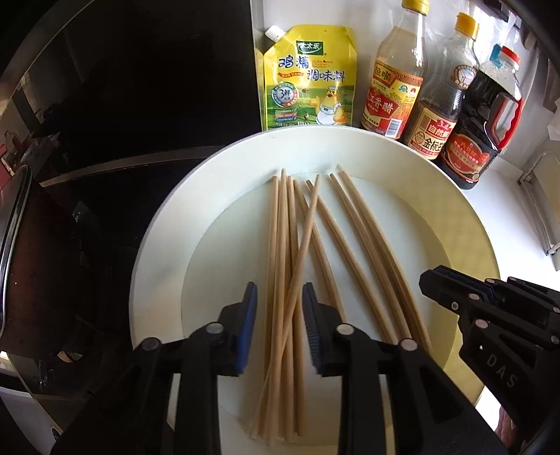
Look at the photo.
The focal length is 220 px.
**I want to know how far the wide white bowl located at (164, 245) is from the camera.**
approx. 14.6cm

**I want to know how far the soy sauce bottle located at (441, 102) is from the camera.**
approx. 17.6cm

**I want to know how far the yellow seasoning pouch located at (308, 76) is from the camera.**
approx. 22.9cm

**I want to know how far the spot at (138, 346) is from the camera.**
approx. 6.1cm

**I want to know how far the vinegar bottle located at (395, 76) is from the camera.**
approx. 16.8cm

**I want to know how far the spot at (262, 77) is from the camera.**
approx. 22.4cm

